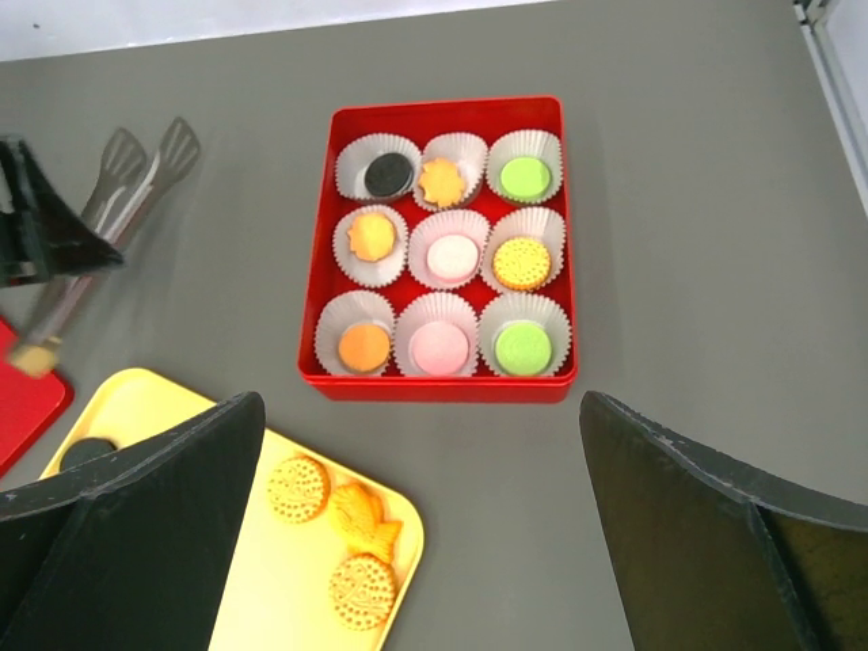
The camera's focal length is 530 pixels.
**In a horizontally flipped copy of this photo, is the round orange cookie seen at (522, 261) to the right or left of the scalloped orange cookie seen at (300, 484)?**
left

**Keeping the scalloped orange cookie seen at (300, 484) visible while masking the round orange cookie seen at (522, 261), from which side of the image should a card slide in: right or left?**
right

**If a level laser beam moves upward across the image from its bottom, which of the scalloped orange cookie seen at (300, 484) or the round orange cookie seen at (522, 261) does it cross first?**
the scalloped orange cookie

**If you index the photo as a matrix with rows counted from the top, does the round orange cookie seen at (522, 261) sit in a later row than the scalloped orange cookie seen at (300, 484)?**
no

